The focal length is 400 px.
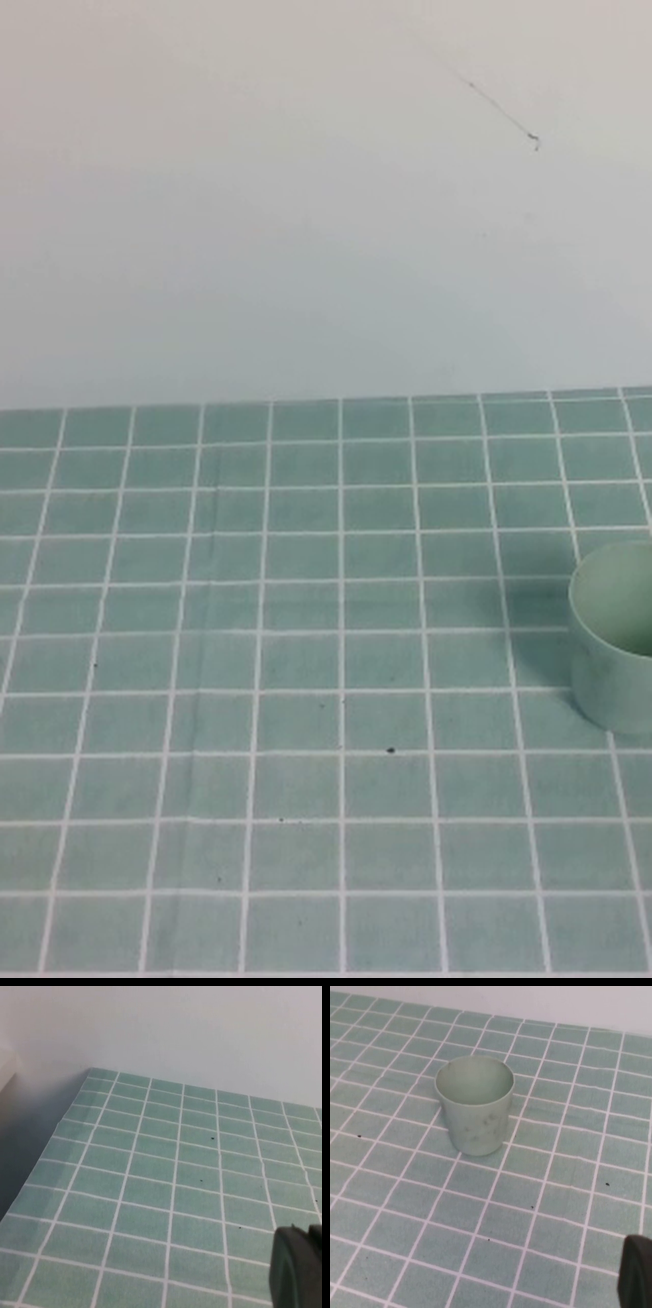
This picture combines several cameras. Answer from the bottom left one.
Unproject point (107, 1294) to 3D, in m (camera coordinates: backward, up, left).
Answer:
(-0.273, -0.100, 0.037)

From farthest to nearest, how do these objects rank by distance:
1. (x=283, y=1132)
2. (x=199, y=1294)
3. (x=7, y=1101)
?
1. (x=7, y=1101)
2. (x=283, y=1132)
3. (x=199, y=1294)

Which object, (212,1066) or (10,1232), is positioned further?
(212,1066)

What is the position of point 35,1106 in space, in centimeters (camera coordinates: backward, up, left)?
(-58.2, 5.9, 18.1)

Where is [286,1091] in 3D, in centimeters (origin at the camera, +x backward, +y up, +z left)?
(-55.7, 7.5, -16.9)

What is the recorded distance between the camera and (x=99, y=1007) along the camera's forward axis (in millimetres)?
499

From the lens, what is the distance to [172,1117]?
47.8 centimetres

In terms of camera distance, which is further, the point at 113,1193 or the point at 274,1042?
the point at 274,1042

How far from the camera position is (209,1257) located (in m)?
0.315

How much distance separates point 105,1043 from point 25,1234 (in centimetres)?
30.0

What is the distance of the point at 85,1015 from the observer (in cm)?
50.5

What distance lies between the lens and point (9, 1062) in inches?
20.82

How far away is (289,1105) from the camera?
540mm

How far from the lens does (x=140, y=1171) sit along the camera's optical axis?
385 mm

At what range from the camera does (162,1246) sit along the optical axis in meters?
0.315

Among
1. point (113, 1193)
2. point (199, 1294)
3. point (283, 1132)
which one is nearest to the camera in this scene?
point (199, 1294)

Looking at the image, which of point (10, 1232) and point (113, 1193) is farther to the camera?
point (113, 1193)

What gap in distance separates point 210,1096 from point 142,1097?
93mm

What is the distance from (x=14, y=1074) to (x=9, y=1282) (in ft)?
1.169

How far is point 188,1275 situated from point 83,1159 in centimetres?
15.3

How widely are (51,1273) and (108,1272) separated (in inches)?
1.57

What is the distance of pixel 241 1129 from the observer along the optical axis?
18.89 inches

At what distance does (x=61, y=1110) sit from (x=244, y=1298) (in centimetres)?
39.2
